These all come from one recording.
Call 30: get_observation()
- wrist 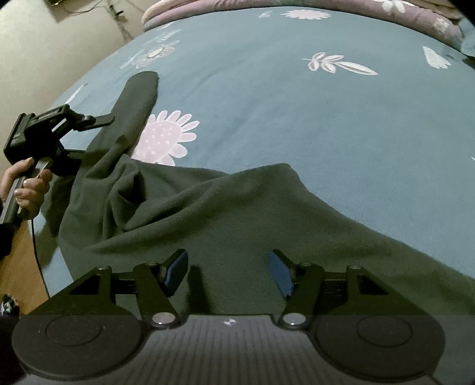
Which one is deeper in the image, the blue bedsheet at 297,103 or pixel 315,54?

Pixel 315,54.

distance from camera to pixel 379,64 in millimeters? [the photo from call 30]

The camera is 253 mm from pixel 379,64.

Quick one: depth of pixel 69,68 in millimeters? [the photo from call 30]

Its depth is about 1086 mm.

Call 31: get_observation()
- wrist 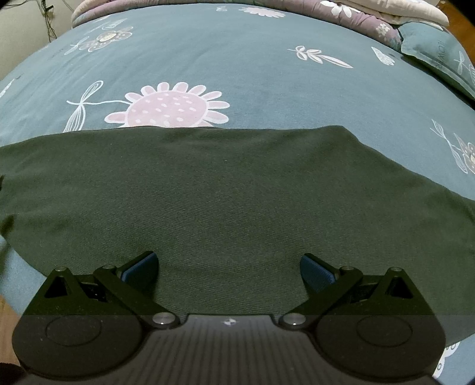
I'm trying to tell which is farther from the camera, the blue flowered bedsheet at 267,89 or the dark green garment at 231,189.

The blue flowered bedsheet is the more distant one.

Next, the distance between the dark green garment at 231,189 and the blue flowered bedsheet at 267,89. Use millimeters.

Approximately 171 mm.

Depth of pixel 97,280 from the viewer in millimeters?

Roughly 77 mm from the viewpoint.

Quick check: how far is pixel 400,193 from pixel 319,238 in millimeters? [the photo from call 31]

Looks like 111 mm.

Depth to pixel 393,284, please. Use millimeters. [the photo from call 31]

Around 71 mm.

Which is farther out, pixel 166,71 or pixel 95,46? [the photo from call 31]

My answer is pixel 95,46.

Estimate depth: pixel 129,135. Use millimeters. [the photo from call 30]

297 mm, roughly.

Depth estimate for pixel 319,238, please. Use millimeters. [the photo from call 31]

Close to 153 mm.

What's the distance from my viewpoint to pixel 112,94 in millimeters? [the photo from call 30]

Pixel 112,94 sits about 459 mm away.

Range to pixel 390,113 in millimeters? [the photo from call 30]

200 mm or so.

